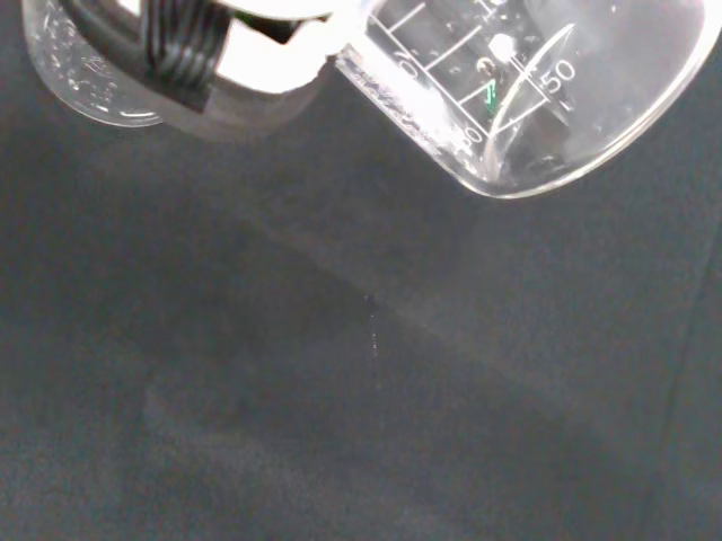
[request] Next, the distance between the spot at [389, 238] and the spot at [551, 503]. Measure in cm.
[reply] The 3D distance between the spot at [389, 238] and the spot at [551, 503] comes to 13.6 cm.
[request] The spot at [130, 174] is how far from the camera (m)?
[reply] Seen from the camera, the spot at [130, 174] lies at a depth of 0.247 m.
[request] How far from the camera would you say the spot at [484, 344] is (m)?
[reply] The spot at [484, 344] is at a depth of 0.301 m.
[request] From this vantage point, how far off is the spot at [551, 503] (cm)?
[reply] The z-distance from the camera to the spot at [551, 503] is 30.3 cm.
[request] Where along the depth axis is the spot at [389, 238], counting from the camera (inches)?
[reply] The camera sees the spot at [389, 238] at a depth of 11.4 in.
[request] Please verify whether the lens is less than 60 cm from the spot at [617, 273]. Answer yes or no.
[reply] yes
